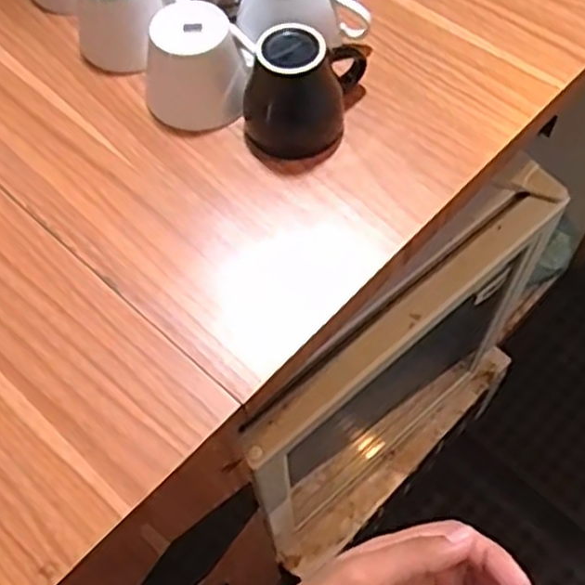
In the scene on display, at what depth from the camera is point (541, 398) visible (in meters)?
1.50

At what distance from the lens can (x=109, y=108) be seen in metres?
0.61

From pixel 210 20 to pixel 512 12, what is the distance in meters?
0.27

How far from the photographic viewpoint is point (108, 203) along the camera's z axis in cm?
56.9

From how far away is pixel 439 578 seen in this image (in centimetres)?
38.5

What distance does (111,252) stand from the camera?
551mm

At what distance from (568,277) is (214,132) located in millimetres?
1213

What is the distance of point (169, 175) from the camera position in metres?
0.58

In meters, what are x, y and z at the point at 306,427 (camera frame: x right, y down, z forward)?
(0.013, 0.125, 0.687)

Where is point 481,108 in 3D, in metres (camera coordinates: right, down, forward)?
(0.155, -0.151, 0.611)

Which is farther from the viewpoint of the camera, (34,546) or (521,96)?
(521,96)

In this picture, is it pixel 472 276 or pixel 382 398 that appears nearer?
pixel 472 276

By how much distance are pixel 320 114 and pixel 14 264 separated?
0.26m

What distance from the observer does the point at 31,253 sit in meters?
0.56

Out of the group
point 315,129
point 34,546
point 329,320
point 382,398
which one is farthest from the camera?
point 382,398

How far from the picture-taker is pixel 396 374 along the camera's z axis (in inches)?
47.39

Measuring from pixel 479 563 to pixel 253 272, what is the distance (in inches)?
9.90

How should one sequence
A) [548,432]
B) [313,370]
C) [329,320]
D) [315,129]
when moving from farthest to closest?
[548,432] → [313,370] → [315,129] → [329,320]

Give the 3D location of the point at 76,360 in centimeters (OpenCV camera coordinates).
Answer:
(-14.7, 4.7, 50.7)

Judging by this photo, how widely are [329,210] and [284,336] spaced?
0.11 m

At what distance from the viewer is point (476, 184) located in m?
0.58

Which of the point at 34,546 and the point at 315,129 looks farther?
the point at 315,129

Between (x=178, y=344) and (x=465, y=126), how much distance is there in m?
0.29
